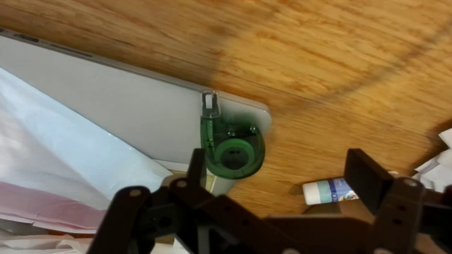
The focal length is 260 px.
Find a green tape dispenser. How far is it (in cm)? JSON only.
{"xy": [233, 144], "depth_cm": 19.0}
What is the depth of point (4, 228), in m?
0.26
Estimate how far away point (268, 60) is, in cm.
18.5
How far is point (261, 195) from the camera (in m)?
0.31
